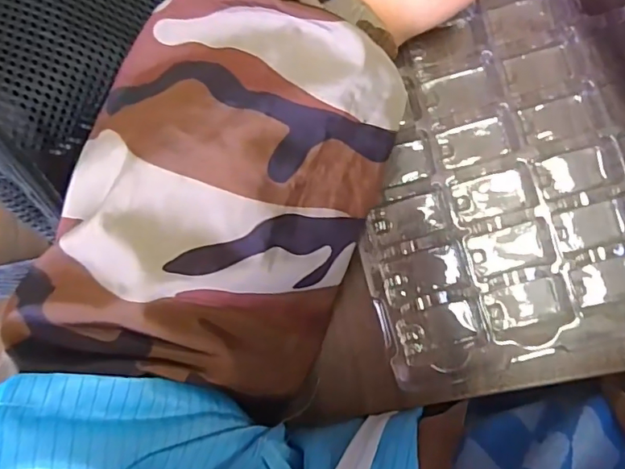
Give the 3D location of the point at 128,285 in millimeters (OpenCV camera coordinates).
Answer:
(-69, 18, 209)

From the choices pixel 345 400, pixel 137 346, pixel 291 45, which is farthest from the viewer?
pixel 345 400

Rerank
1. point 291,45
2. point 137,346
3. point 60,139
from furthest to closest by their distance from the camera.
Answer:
point 60,139
point 137,346
point 291,45

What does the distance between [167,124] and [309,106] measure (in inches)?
2.24

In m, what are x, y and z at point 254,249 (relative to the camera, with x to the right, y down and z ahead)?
(-0.023, 0.005, 0.215)

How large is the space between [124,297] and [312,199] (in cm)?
8.2

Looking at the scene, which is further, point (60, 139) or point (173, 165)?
point (60, 139)

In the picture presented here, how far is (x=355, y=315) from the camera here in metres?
0.287

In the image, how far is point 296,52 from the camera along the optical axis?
0.671ft

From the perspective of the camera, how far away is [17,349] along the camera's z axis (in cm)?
21.8

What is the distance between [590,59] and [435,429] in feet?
0.689

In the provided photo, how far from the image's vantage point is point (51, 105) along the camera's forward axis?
242 mm

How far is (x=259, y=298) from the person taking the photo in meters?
0.232

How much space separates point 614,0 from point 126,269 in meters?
0.272

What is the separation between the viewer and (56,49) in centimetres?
23.9

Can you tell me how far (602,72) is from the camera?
0.823 feet

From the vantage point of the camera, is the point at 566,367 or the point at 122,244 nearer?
the point at 122,244

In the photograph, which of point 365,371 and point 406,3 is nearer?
point 406,3

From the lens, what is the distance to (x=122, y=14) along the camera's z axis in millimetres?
253

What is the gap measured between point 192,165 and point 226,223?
0.027 meters

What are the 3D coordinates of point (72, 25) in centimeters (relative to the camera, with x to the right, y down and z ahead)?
(-10.8, -9.7, 24.2)

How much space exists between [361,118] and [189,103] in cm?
7.1

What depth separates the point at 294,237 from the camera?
0.223 m
